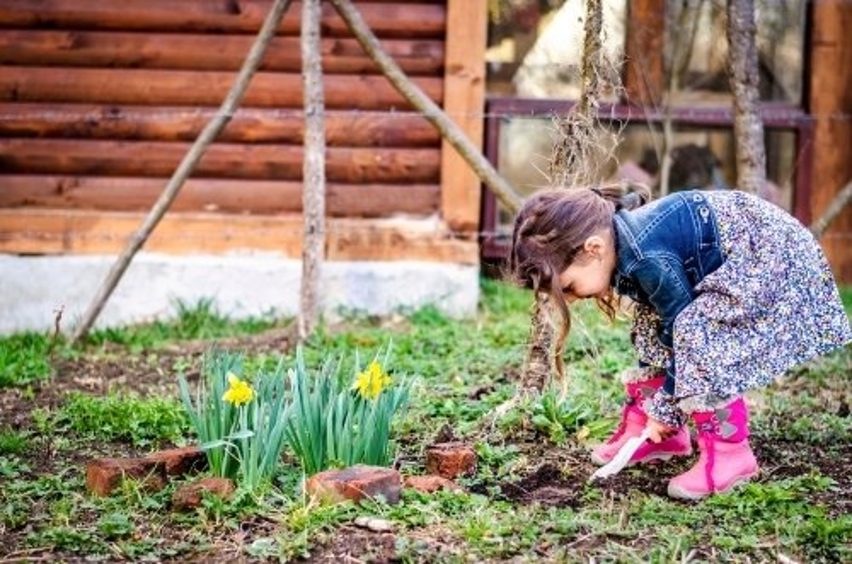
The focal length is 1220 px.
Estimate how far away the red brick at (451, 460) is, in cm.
367.8
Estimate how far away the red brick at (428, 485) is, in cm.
350.4
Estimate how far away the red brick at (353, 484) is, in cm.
327.7
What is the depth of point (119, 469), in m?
3.439
